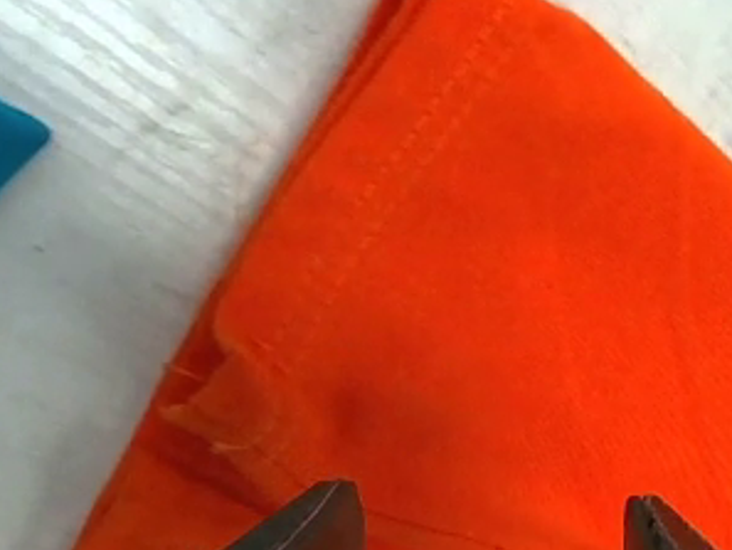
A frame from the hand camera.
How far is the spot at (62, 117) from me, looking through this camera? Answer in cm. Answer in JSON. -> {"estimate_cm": 17.3}
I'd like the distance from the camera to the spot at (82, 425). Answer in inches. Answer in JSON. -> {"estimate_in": 7.1}
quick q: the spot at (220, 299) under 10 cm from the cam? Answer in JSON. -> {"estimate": false}
